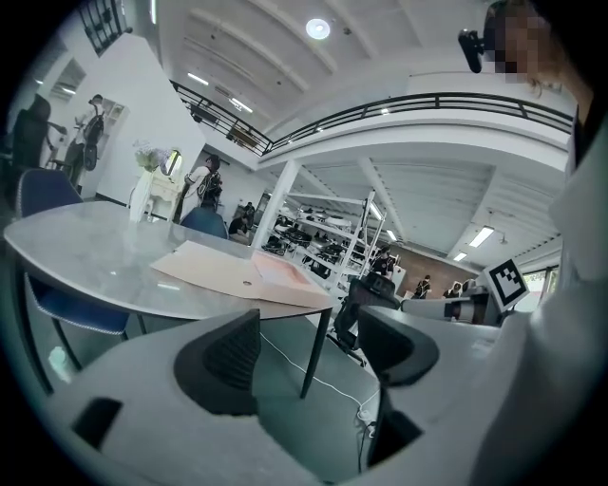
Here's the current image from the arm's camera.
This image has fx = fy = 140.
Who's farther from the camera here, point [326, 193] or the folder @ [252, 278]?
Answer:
point [326, 193]
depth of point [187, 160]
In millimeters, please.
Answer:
approx. 2299 mm
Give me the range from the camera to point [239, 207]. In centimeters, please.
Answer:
approx. 522 cm
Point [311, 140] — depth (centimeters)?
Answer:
approx. 245 cm
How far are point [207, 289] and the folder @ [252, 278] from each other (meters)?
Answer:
approx. 0.18 m
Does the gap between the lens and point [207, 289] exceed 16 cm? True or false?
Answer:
true
